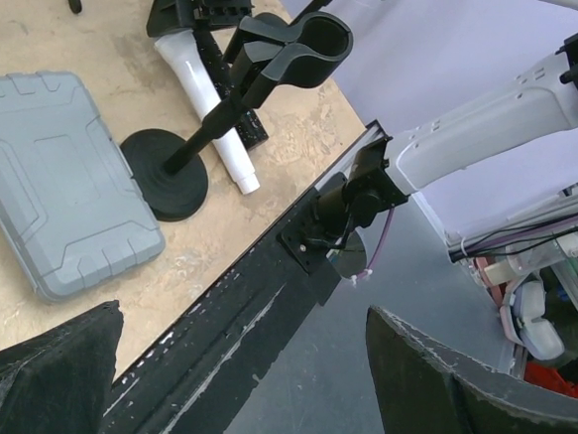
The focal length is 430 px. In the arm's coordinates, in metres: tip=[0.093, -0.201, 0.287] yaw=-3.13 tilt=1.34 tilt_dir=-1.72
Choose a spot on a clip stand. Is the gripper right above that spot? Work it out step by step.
Clip stand: at (280, 54)
Spot straight below the gripper: (57, 387)
Gap right in the picture: about 0.053 m
Gap up in the picture: about 0.206 m
Picture right, in the arm's axes = (cos(yaw), sin(yaw)) = (cos(-3.13), sin(-3.13)) = (-1.000, -0.012)
Picture up, in the arm's axes = (-sin(yaw), cos(yaw)) = (0.012, -1.000)
Move = gap right * picture right + gap up * picture up = 0.053 * (-1.000, -0.012) + 0.206 * (0.012, -1.000) = (-0.051, -0.207) m
New position = tip + move = (0.093, -0.201) + (-0.051, -0.207) = (0.042, -0.408) m
Distance to move = sqrt((-0.051)^2 + (-0.207)^2) = 0.213 m
Lined up (within 0.02 m)? 0.213 >= 0.02, so no
